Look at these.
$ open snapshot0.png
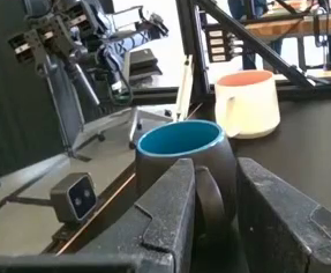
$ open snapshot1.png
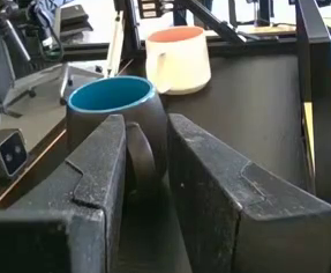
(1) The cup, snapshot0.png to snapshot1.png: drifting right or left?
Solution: left
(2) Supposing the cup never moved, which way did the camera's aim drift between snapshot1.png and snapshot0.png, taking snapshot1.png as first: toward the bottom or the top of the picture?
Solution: the top
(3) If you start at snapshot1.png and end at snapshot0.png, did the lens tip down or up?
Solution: up
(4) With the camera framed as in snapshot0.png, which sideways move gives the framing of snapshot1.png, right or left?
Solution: right
